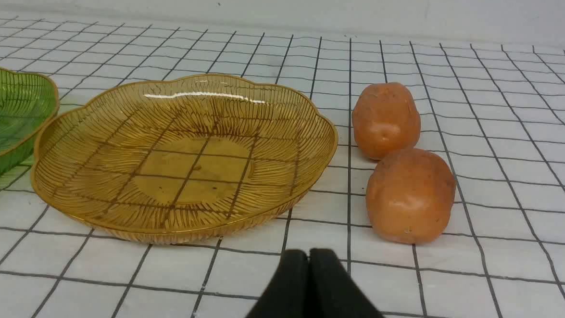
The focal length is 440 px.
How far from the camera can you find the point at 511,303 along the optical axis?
286mm

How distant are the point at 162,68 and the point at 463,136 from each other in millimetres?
408

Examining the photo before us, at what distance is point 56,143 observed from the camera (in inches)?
15.50

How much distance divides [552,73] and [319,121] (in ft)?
1.43

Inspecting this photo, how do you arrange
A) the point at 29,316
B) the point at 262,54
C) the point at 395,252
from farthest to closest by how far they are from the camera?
the point at 262,54 → the point at 395,252 → the point at 29,316

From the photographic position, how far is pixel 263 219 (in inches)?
12.27

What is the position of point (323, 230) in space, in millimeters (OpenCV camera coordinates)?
(32, 56, 342)

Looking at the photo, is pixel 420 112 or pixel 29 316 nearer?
pixel 29 316

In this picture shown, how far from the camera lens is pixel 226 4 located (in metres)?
0.77

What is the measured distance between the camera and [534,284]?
300mm

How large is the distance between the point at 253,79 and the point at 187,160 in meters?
0.22

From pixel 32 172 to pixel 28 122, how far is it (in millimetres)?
140

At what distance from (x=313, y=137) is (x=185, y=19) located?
19.42 inches

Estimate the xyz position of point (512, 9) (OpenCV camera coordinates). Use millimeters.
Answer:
(372, -242, 703)

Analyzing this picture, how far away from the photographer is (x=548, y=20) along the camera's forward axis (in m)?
0.70

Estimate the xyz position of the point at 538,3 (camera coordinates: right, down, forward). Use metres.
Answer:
(0.406, -0.248, 0.690)

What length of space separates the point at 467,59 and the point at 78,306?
2.066 ft

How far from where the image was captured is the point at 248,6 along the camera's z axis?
76.8 centimetres

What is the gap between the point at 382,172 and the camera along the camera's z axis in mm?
325

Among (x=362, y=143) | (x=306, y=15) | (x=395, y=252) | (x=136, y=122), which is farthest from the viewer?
(x=306, y=15)

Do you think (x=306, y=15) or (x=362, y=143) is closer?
(x=362, y=143)

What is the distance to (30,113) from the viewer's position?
47.0 cm

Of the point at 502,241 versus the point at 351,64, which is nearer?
the point at 502,241
